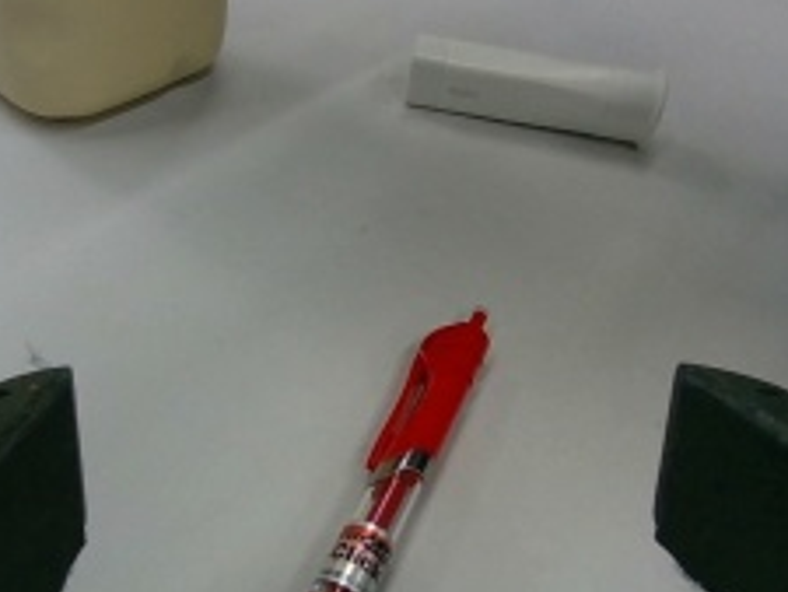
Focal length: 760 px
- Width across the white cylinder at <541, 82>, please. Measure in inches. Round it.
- 1 inch
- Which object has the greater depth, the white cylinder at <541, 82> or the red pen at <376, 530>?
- the white cylinder
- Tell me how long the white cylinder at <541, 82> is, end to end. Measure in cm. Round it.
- 9 centimeters
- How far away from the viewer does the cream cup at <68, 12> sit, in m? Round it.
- 0.22 meters
